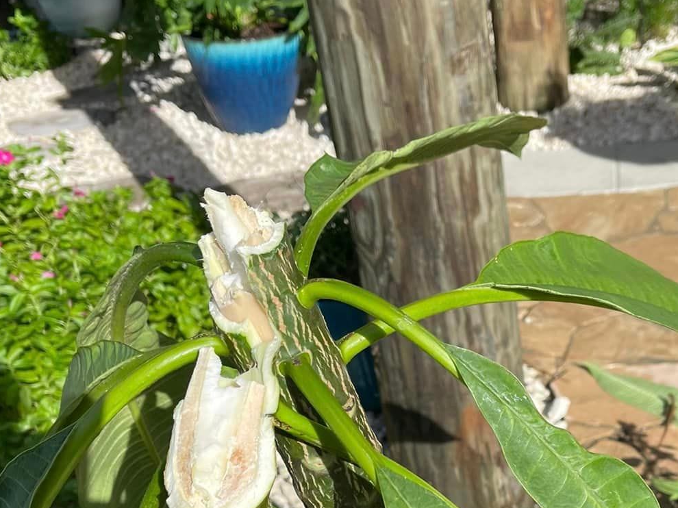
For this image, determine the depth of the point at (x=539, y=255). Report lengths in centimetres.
Approximately 132.6 centimetres.
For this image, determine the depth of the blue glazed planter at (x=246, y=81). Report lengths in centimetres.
Approximately 438.7 centimetres.
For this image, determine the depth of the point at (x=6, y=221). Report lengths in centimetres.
Approximately 327.5 centimetres.
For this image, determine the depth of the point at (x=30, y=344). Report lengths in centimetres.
Approximately 285.2 centimetres.
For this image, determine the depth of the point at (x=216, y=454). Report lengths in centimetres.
Approximately 113.2 centimetres.
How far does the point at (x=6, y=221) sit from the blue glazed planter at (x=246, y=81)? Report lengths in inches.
My estimate is 52.5 inches.
